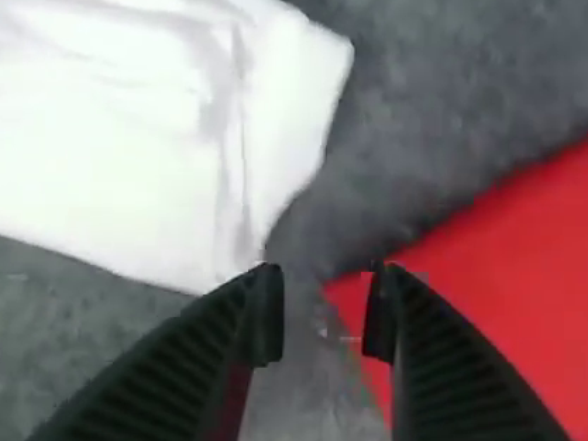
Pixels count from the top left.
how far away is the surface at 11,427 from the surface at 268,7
roughly 0.187 metres
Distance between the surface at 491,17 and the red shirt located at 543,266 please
My estimate is 0.100 metres.
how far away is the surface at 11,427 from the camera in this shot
0.255 metres or so.
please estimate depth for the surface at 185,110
0.232 metres or so.
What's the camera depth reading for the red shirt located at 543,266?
Close to 0.251 metres.
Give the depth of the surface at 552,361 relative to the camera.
Maybe 0.261 metres.
